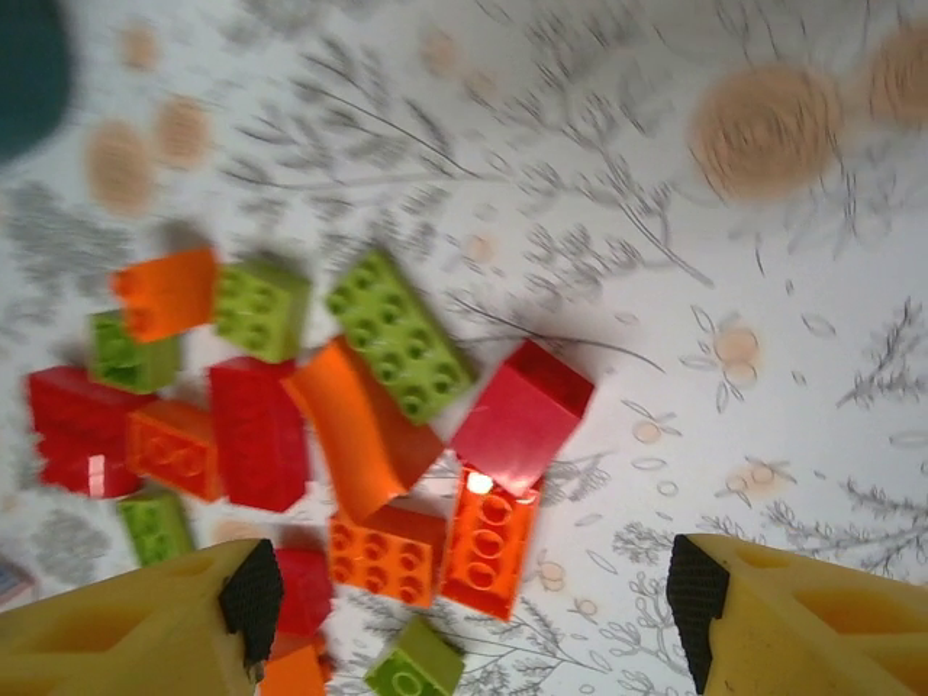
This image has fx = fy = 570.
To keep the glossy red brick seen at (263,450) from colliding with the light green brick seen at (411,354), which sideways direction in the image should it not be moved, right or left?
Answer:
right
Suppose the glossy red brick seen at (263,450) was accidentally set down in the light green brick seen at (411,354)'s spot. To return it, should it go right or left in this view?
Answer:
left
